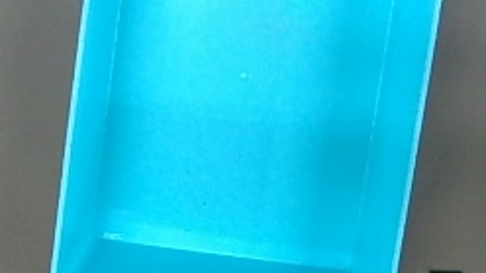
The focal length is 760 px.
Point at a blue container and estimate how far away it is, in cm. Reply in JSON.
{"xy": [263, 2], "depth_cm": 61.9}
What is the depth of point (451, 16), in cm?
62.6
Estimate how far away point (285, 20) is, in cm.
62.1
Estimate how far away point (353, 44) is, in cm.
62.5
